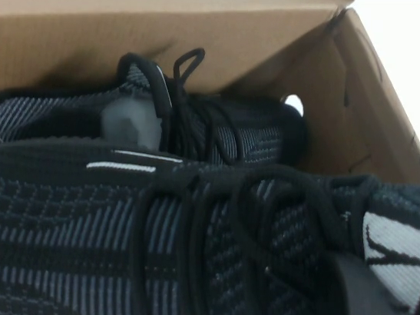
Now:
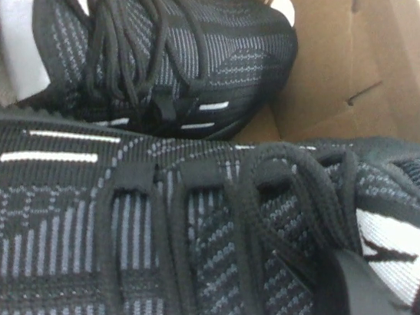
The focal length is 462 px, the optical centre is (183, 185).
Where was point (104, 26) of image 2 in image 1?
[180, 131]
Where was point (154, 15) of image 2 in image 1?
[206, 121]
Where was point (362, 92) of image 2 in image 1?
[358, 163]
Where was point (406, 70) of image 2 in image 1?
[386, 146]
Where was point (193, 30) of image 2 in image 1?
[232, 127]
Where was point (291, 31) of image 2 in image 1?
[301, 121]
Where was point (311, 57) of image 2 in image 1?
[318, 138]
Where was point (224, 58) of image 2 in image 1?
[254, 143]
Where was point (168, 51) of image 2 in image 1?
[216, 143]
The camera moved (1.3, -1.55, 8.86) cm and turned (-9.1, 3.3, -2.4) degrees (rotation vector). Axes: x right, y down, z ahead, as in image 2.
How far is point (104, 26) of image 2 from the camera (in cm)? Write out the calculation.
Match in image 1: (180, 131)
Lens distortion: small
Corrected for the turn = (180, 131) rotated by (9.1, -3.3, 2.4) degrees = (157, 54)
Shift in x = 157 - 104 = 53 px
Pixels from centre = 157 - 183 = -26 px
Depth = (focal length * move right - pixels from centre * move ahead) / shift = (462 * 1.3 - (-26) * 8.86) / 53 = (600.6 - (-230.36)) / 53 = 830.96 / 53 = 15.7 cm
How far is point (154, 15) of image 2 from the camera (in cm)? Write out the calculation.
Match in image 1: (206, 121)
Lens distortion: small
Corrected for the turn = (206, 121) rotated by (9.1, -3.3, 2.4) degrees = (184, 45)
Shift in x = 184 - 154 = 30 px
Pixels from centre = 184 - 183 = 1 px
Depth = (focal length * move right - pixels from centre * move ahead) / shift = (462 * 1.3 - 1 * 8.86) / 30 = (600.6 - 8.86) / 30 = 591.74 / 30 = 19.7 cm
